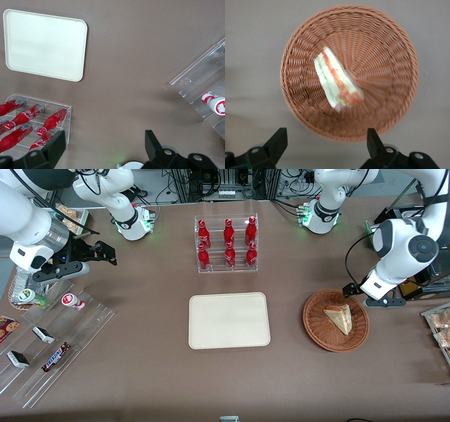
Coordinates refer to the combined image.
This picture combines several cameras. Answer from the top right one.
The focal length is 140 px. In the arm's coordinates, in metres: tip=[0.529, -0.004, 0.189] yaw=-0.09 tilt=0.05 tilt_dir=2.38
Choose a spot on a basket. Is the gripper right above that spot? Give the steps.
Basket: at (393, 53)
Spot straight below the gripper: (336, 96)
Gap right in the picture ≈ 0.131 m
Gap up in the picture ≈ 0.105 m
Picture right, in the arm's axes = (cos(yaw), sin(yaw)) = (cos(-0.09), sin(-0.09)) = (0.996, -0.090)
Picture up, in the arm's axes = (-sin(yaw), cos(yaw)) = (0.090, 0.996)
Move = gap right × picture right + gap up × picture up = 0.131 × (0.996, -0.090) + 0.105 × (0.090, 0.996) = (0.140, 0.093) m
New position = tip + move = (0.529, -0.004) + (0.140, 0.093) = (0.669, 0.089) m
Length of the move = √(0.140² + 0.093²) = 0.168 m
Lined up (within 0.02 m)? 0.168 ≥ 0.02, so no
